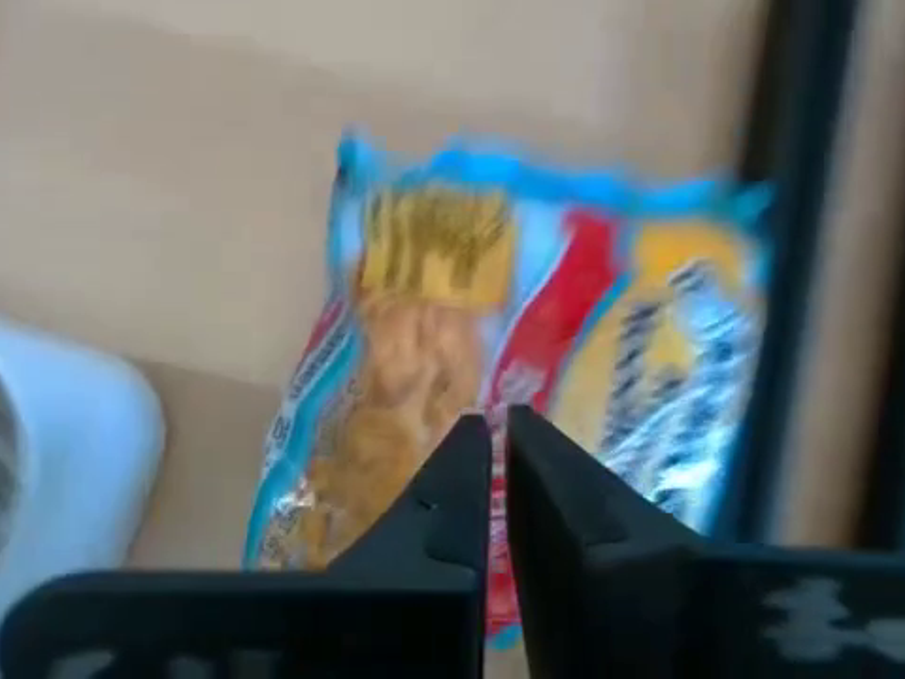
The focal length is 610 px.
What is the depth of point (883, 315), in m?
0.160
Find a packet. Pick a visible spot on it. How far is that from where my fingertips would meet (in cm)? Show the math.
Where the fingertips would meet: at (492, 445), depth ≈ 10.9 cm
Packet: at (542, 285), depth ≈ 14.5 cm
Forward = object depth − fingertip depth = 14.5 − 10.9 = 3.6 cm
Right of the fingertips ≈ 1.5 cm
Down from the fingertips ≈ -3.2 cm
Straight-line distance = √(forward² + right² + down²) = √(3.6² + 1.5² + (-3.2)²) = 5.0 cm
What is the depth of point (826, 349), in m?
0.158
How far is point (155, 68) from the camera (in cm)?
16.5
